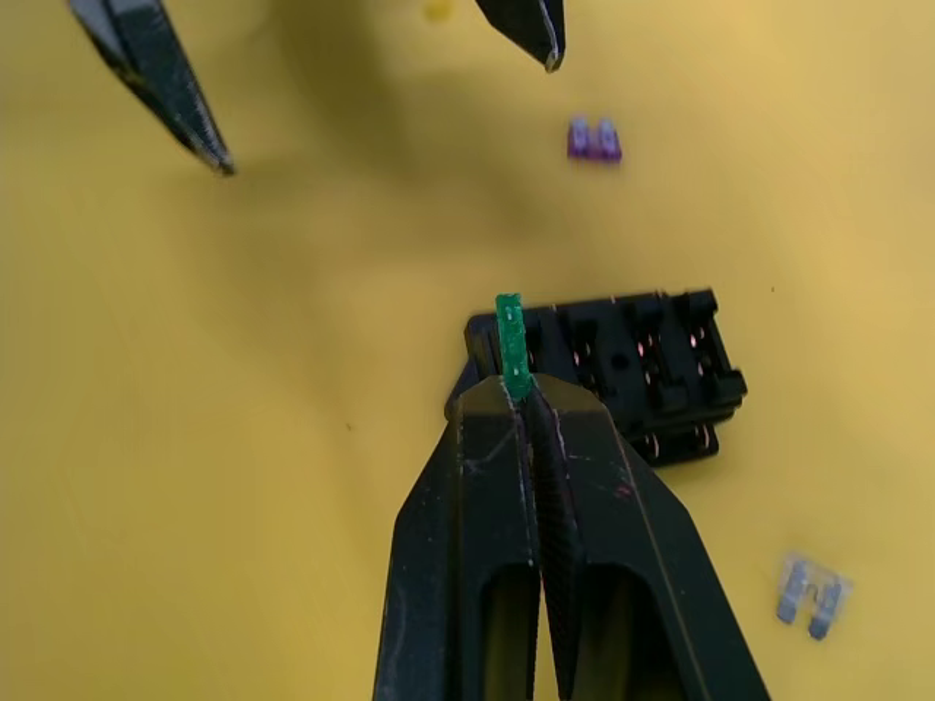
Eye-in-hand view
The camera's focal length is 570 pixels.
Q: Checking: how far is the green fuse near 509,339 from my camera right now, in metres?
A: 0.101 metres
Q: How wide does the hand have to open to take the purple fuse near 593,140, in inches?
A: 0.7 inches
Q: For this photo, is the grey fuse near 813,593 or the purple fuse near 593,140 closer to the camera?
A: the grey fuse
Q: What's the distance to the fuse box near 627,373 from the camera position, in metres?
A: 0.143 metres
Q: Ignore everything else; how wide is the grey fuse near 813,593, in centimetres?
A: 1.7 centimetres
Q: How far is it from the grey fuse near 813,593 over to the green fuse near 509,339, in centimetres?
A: 12.4 centimetres
